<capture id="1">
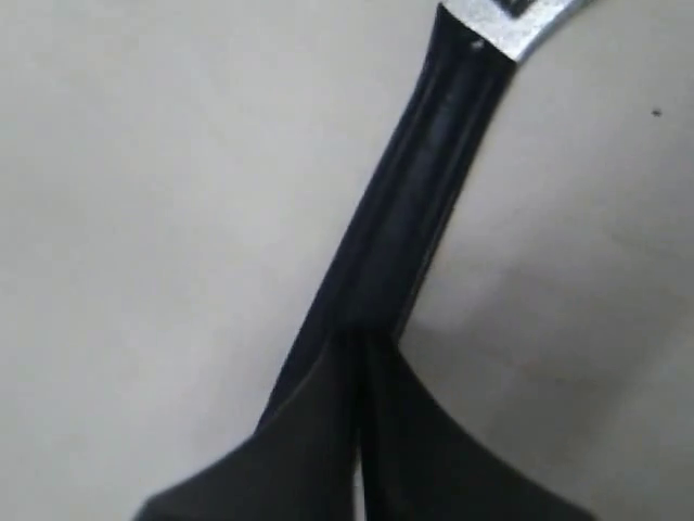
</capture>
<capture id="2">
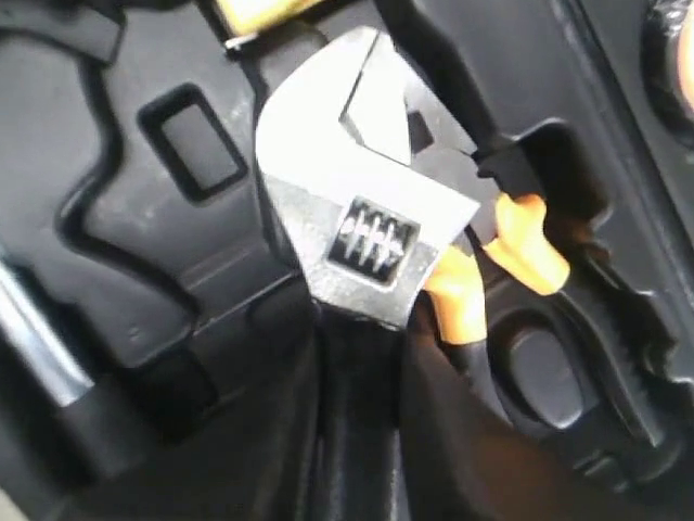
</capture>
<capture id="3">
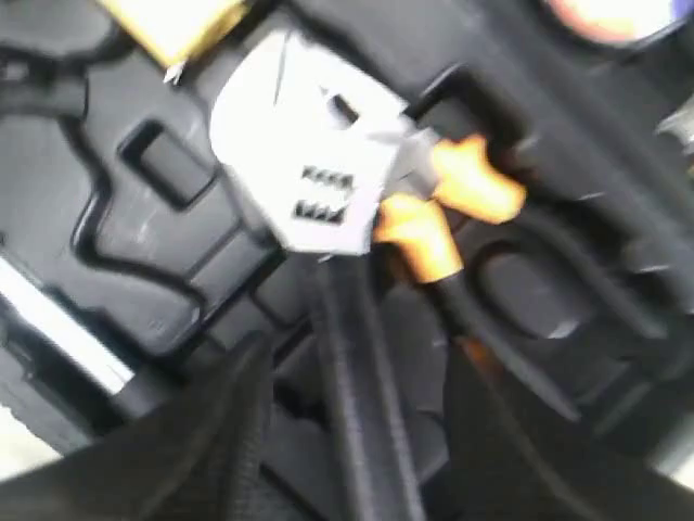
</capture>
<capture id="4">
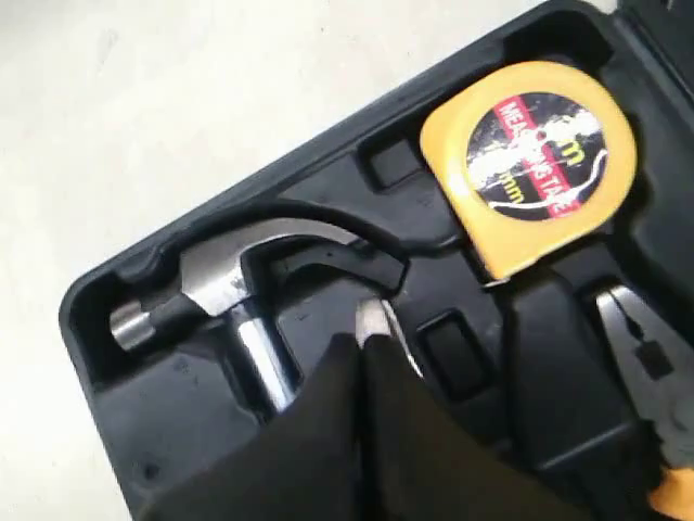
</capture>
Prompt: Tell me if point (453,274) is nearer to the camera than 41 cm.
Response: yes

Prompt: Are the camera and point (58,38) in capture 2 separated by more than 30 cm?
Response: no

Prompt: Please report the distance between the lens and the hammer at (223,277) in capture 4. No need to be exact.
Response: 19 cm

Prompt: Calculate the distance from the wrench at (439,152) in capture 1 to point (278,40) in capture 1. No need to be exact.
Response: 5 cm

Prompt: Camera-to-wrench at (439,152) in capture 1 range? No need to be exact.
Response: 12 cm

